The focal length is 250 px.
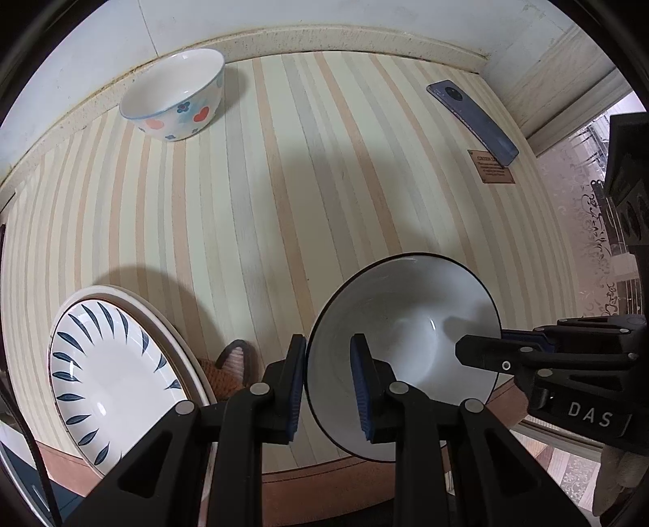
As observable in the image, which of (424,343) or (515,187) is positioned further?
(515,187)

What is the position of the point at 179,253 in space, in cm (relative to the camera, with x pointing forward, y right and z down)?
(18.0, -12.3, -1.8)

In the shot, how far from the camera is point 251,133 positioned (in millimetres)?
203

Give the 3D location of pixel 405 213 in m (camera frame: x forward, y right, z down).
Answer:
(0.207, 0.069, -0.054)

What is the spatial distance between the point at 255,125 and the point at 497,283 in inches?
11.37

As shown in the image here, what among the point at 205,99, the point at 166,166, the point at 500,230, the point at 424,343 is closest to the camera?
the point at 424,343

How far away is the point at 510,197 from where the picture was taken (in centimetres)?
23.1

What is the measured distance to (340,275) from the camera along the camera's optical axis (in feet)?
0.630

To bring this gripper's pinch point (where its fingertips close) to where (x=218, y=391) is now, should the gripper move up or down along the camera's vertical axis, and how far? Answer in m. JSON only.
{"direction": "down", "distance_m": 0.057}

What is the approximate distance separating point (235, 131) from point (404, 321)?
0.224m

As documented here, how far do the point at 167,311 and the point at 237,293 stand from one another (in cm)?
6.5

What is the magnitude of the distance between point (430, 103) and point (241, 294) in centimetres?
30.9

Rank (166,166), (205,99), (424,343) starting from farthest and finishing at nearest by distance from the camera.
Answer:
1. (166,166)
2. (205,99)
3. (424,343)

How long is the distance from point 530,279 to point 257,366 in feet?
0.981

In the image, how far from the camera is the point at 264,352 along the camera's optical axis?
0.177 metres

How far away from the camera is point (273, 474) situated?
16.0 cm

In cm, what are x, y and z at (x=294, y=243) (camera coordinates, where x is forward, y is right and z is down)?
(19.2, -2.5, -2.4)

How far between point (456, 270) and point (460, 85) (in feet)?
1.180

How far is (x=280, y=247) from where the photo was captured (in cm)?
19.0

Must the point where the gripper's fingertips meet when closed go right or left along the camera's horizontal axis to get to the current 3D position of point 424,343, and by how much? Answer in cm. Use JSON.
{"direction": "right", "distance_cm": 5.9}

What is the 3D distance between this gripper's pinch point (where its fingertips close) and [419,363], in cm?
6.1

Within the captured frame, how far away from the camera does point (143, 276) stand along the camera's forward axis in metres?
0.173

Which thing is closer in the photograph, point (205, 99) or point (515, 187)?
point (205, 99)

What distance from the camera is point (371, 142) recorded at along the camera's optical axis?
0.706 ft

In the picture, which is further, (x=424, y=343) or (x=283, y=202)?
(x=283, y=202)

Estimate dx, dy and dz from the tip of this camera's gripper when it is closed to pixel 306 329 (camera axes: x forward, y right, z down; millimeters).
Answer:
(52, -15, 7)

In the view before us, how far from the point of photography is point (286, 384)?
0.252 feet
